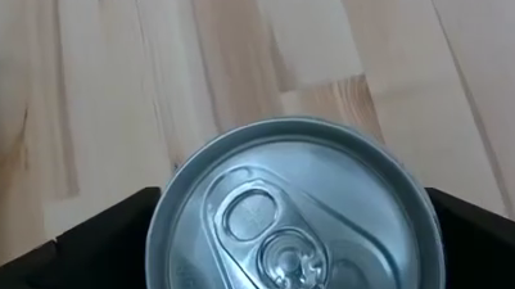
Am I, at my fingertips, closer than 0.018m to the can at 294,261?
no
